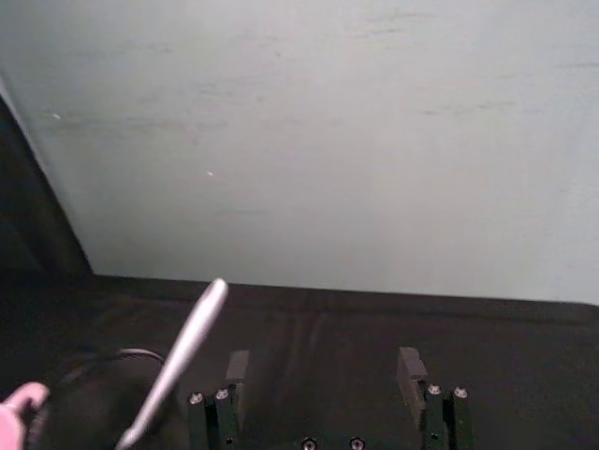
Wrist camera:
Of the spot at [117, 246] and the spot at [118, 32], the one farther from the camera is the spot at [117, 246].
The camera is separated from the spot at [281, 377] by thirty-six centimetres.
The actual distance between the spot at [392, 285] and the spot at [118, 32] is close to seventy-four centimetres.
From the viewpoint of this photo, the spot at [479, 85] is fifty-eight centimetres away.
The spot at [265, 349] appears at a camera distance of thirty-nine centimetres.
